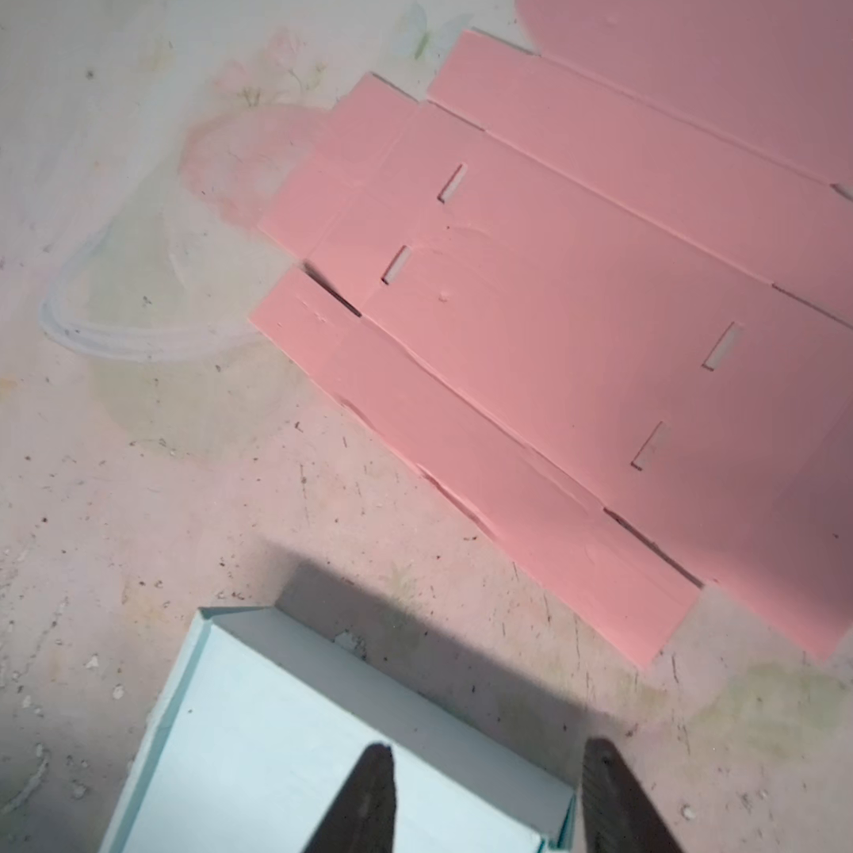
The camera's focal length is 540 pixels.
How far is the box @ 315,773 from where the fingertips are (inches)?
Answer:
4.6 inches.
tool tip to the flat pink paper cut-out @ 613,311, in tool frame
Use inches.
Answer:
2.3 inches right; 1.6 inches up; 6.5 inches forward.
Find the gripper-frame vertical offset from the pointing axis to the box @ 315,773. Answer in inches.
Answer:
3.4 inches down.
